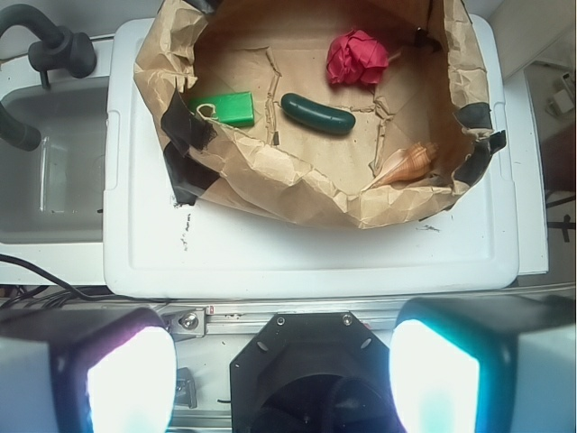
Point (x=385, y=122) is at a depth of 294 millimetres.
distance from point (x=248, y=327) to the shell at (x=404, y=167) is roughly 208 millimetres
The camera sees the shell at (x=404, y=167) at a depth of 272 millimetres.
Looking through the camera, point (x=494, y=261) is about 278 millimetres away.
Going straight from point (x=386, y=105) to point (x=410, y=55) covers 62 millimetres.
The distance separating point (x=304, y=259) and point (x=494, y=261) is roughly 187 millimetres.
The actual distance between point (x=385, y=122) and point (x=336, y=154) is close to 59 millimetres.
